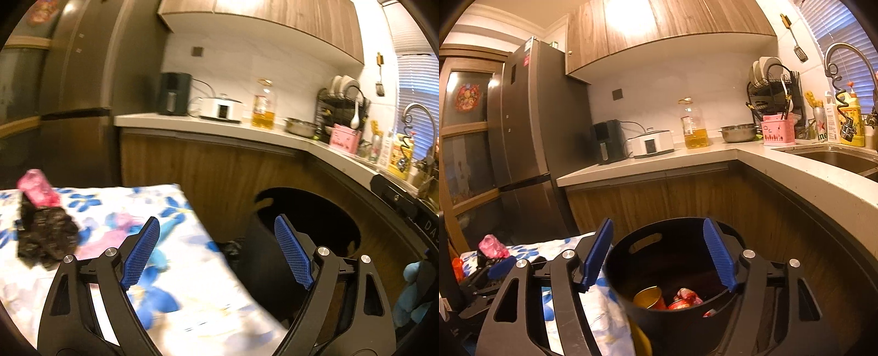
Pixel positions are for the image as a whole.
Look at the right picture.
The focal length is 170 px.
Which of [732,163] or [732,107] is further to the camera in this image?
[732,107]

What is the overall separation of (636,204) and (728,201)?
1.467 ft

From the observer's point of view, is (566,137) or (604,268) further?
(566,137)

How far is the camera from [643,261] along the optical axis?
332mm

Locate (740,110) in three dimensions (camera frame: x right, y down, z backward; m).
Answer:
(0.641, -0.533, -1.125)

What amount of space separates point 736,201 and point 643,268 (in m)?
0.583

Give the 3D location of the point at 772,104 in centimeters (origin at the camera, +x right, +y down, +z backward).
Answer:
(84.2, -54.7, -94.4)

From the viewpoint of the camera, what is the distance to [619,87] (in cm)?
124.2

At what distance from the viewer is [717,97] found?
1.134m

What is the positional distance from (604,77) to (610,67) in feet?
0.637

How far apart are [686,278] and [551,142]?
0.982 metres

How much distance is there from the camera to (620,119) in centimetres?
130.1

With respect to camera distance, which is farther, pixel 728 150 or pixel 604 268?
pixel 728 150

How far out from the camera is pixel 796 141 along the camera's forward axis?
0.618 metres

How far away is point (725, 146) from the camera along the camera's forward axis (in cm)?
85.9

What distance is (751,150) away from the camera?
542mm

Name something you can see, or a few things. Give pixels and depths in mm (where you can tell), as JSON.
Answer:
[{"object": "oil bottle", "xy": [692, 126], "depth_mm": 1016}, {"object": "pink basket", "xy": [779, 130], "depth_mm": 535}, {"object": "steel bowl", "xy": [739, 133], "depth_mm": 949}, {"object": "sink", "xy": [836, 158]}, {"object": "round black bin", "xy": [680, 322], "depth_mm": 141}, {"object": "dish rack", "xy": [776, 87], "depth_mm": 758}]

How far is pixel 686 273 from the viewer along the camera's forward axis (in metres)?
0.365
